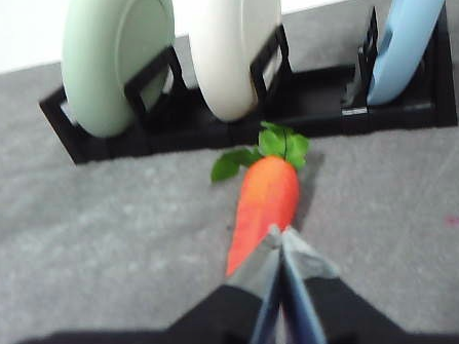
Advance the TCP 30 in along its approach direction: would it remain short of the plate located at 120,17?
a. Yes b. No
b
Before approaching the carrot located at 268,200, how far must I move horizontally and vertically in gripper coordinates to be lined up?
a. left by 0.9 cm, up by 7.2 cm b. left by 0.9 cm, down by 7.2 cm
b
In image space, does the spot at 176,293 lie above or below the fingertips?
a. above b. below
b
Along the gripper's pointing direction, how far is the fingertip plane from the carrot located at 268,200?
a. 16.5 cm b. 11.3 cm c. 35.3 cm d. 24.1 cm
a
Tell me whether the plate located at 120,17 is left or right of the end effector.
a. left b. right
a
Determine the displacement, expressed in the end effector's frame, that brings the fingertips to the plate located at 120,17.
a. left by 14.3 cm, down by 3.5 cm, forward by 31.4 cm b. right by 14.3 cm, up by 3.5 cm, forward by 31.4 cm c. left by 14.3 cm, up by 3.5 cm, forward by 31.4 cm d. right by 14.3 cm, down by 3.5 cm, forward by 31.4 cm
c
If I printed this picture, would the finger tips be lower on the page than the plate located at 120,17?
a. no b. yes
b
